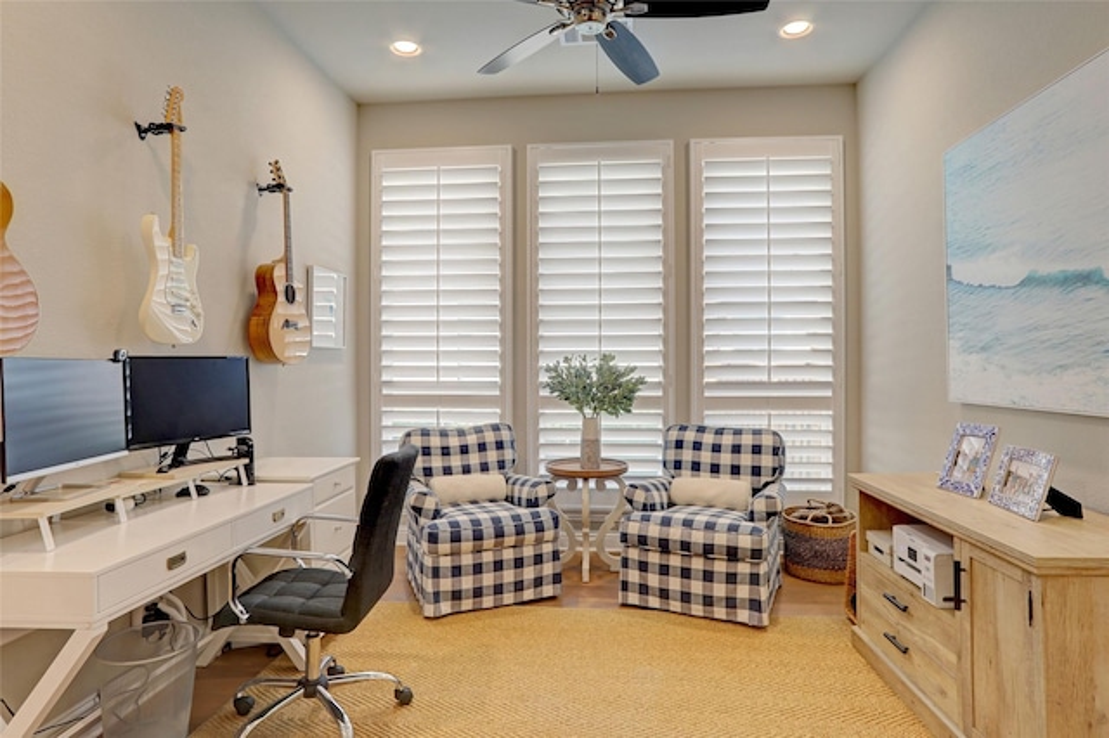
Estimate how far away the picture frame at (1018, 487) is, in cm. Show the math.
Opposite edges: (1033, 449), (1014, 514)
True size: about 22.4 cm
Size in pixels = sqrt((1033 - 1014)^2 + (514 - 449)^2) = 68 px
Focal length: about 620 px
Distance from the camera = focal length * true size / size in pixels = 620 * 22.4 / 68 = 204.2 cm
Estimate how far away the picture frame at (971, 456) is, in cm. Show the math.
Opposite edges: (977, 423), (958, 494)
True size: about 28.0 cm
Size in pixels = sqrt((977 - 958)^2 + (494 - 423)^2) = 73 px
Distance from the camera = focal length * true size / size in pixels = 620 * 28.0 / 73 = 237.8 cm
